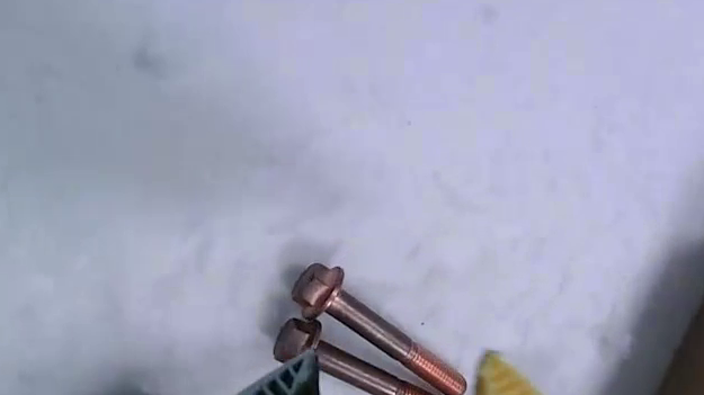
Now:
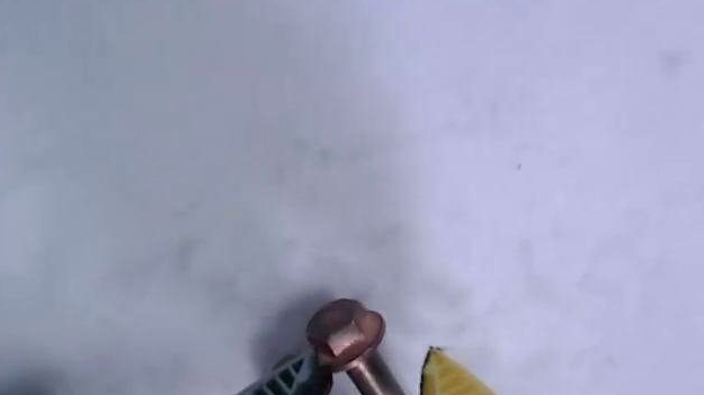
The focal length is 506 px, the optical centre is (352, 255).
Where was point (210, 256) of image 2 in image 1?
[215, 255]
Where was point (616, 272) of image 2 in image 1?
[515, 172]
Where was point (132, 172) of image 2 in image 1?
[144, 214]
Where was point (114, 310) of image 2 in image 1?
[162, 314]
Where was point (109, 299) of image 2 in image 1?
[157, 308]
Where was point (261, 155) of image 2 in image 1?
[227, 173]
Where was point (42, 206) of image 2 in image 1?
[93, 256]
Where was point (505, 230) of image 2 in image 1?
[418, 168]
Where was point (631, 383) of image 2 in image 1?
[564, 252]
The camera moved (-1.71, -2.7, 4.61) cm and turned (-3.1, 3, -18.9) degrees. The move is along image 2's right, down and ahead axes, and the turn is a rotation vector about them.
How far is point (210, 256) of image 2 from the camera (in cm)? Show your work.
Match in image 1: (215, 255)
Lens distortion: small
With the camera's turn undone = (215, 255) rotated by (3.1, -3, 18.9) degrees = (198, 178)
Shift in y = 178 - 256 = -78 px
Pixels from centre = 178 - 255 = -77 px
Depth = (focal length · move down - pixels from centre · move ahead) / shift = (506 · (-2.7) - (-77) · 4.61) / (-78) = (-1366.2 - (-354.97)) / (-78) = -1011.23 / (-78) = 13.0 cm
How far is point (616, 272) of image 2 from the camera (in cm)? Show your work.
Match in image 1: (515, 172)
Lens distortion: small
With the camera's turn undone = (515, 172) rotated by (3.1, -3, 18.9) degrees = (510, 198)
Shift in x = 510 - 616 = -106 px
Pixels from centre = 510 - 352 = 158 px
Depth = (focal length · move right - pixels from centre · move ahead) / shift = (506 · (-1.71) - 158 · 4.61) / (-106) = (-865.26 - 728.38) / (-106) = -1593.64 / (-106) = 15.0 cm
